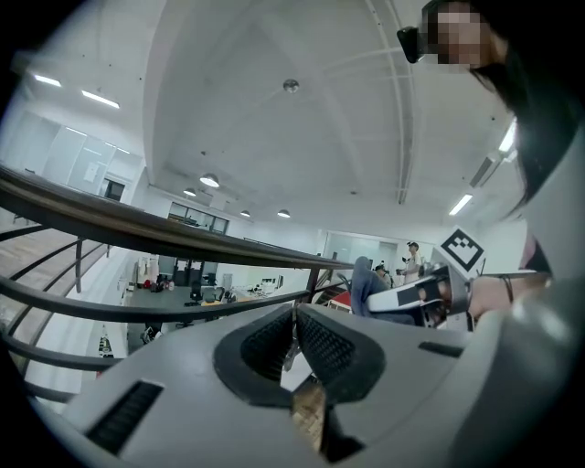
Q1. delta depth pixel (335, 175) vs pixel (289, 260)? Reply in plain English.
A1. Relative to the camera, pixel (335, 175) is deeper than pixel (289, 260) by 3.50 m.

Q2. Where along the depth axis is pixel (361, 172), counting from the camera? Reply in plain English.
A2. The camera is separated from pixel (361, 172) by 3.72 m.

Q3. How far does the camera sit from pixel (257, 157)? Reply in plain English.
A3. From where the picture was taken, pixel (257, 157) is about 3.90 m away.

Q4. Which is the more distant of pixel (294, 135) and pixel (406, 305)? Reply in plain English.
A4. In terms of distance to the camera, between pixel (294, 135) and pixel (406, 305) the larger belongs to pixel (294, 135).

Q5. At what distance from the camera does pixel (312, 123) appear? Reply in plain English.
A5. The camera depth at pixel (312, 123) is 2.55 m.

